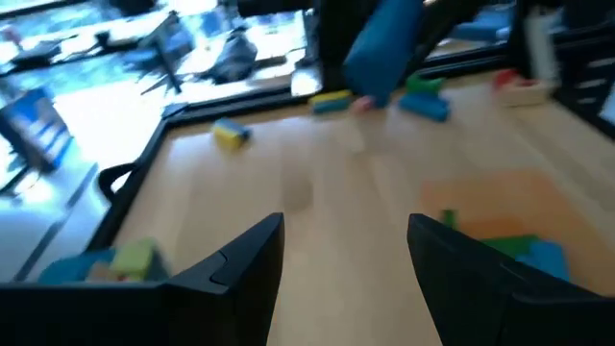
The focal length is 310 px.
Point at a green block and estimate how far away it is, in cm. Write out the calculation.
Pixel: (417, 86)
Endpoints: (405, 83), (442, 84)
Span in the image = √((442 − 405)² + (84 − 83)²) = 37 px
Physical span ≈ 6.7 cm
Depth = focal length × physical span ÷ span in the image = 310 × 6.7 ÷ 37 = 56.1 cm
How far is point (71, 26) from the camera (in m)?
2.77
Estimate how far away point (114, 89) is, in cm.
303.0
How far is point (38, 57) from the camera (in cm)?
167.0
